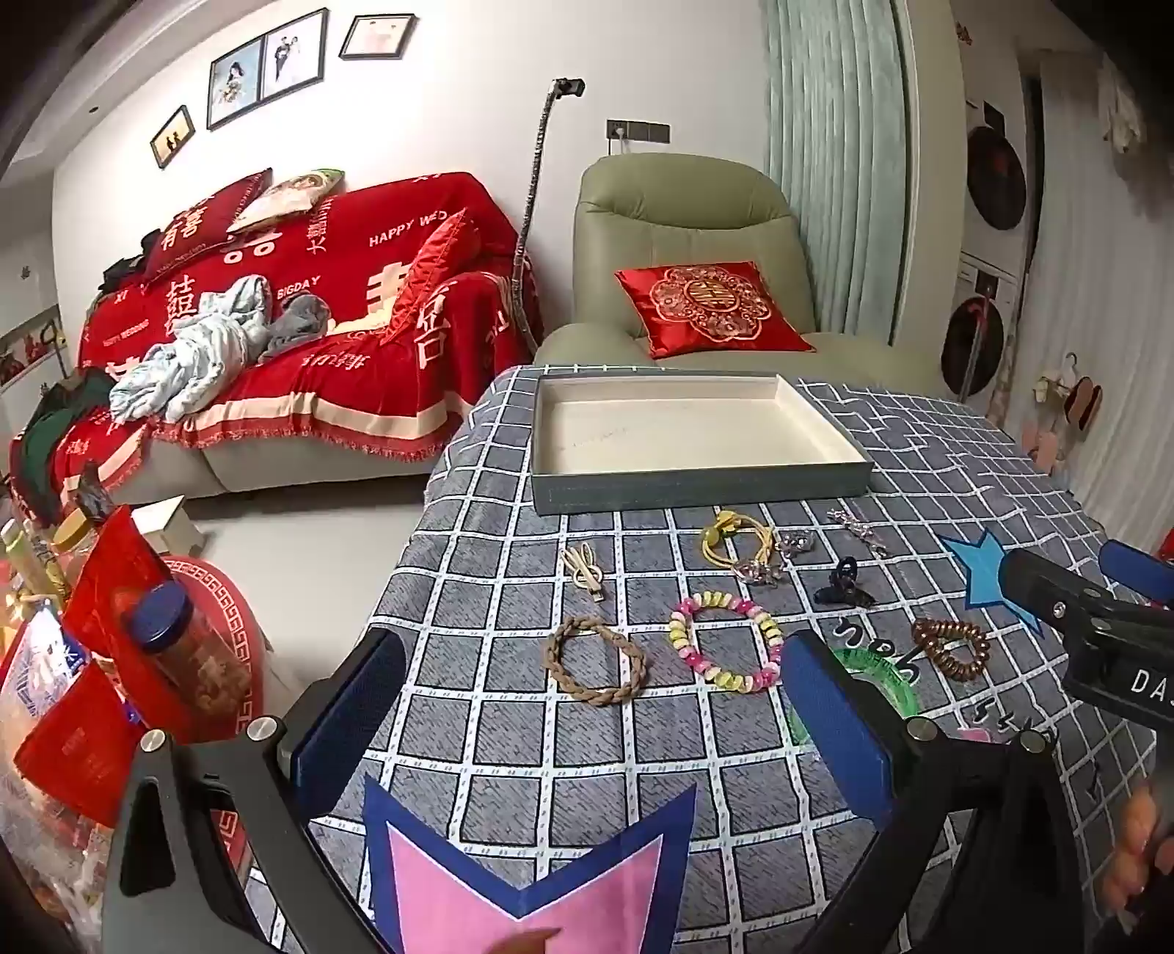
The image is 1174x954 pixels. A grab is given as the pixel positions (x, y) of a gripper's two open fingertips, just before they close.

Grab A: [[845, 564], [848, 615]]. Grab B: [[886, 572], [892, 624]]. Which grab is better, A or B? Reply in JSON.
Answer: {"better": "A", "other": "misses"}

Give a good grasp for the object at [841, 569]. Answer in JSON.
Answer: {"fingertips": [[836, 557], [842, 621]]}

